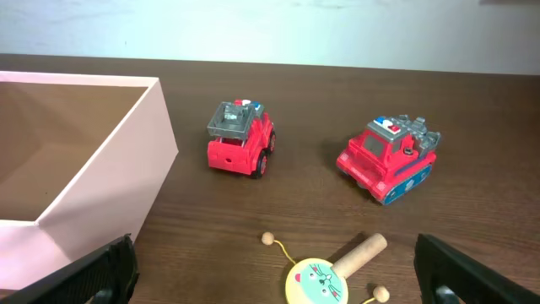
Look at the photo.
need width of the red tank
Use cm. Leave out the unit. 10.6
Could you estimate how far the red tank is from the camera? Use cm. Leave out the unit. 26.5
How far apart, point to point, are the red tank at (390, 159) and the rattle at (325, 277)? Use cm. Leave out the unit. 12.7
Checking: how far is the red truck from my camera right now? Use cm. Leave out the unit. 27.5
